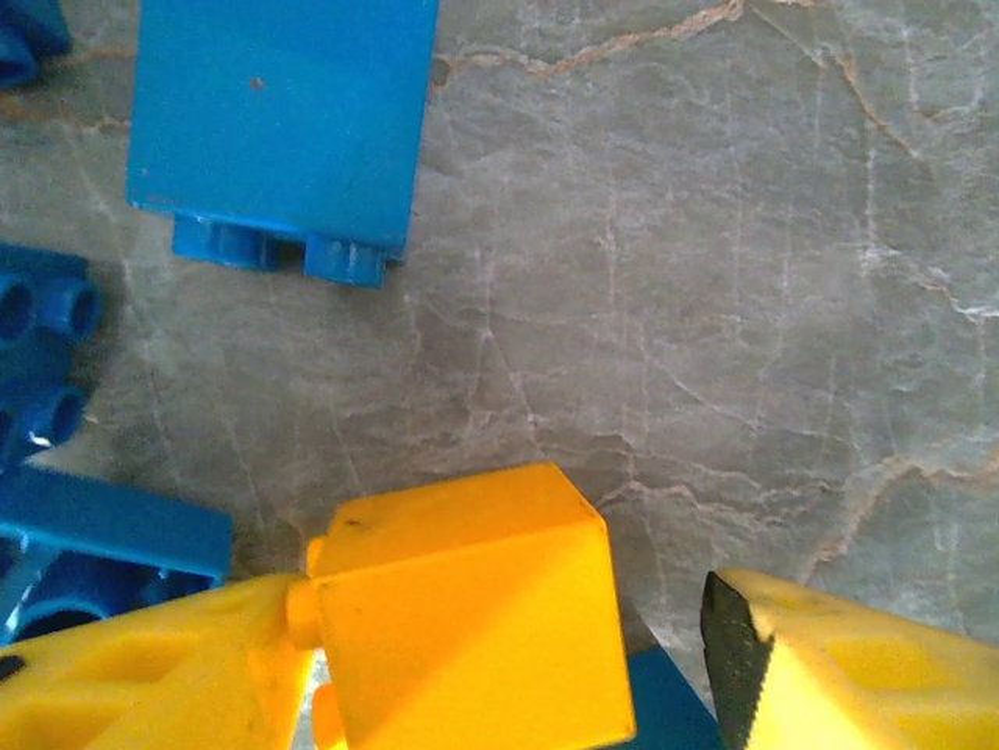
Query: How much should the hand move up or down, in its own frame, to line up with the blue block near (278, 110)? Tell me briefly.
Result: You'd move 6.9 centimeters up.
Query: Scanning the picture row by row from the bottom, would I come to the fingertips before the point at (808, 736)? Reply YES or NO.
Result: NO.
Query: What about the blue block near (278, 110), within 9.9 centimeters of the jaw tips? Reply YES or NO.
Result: YES
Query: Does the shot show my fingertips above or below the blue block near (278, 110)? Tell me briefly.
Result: The fingertips appear below the blue block near (278, 110) in the shot.
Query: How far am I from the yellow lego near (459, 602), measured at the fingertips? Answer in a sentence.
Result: Distance from the claw tips to the yellow lego near (459, 602) is estimated at 1.8 centimeters.
